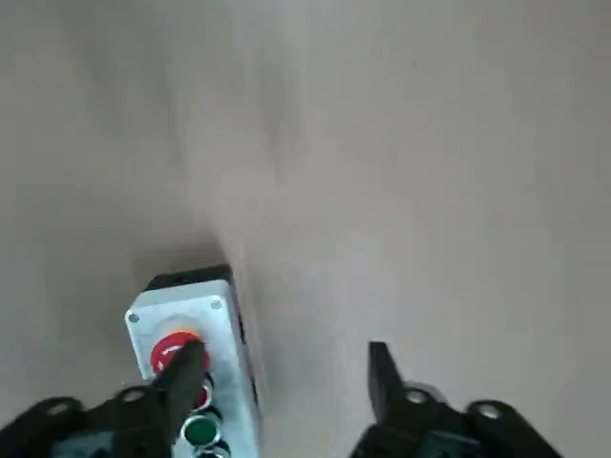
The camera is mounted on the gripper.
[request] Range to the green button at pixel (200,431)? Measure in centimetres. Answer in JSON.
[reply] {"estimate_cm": 27.4}
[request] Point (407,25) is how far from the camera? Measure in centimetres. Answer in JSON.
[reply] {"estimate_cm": 28.7}
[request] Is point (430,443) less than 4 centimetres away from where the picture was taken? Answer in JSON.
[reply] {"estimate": false}
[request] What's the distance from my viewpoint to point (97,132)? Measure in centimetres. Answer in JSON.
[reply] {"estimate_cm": 28.7}
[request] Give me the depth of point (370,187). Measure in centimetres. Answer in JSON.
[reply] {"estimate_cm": 31.9}
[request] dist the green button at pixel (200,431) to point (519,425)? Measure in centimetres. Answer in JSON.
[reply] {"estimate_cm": 24.7}
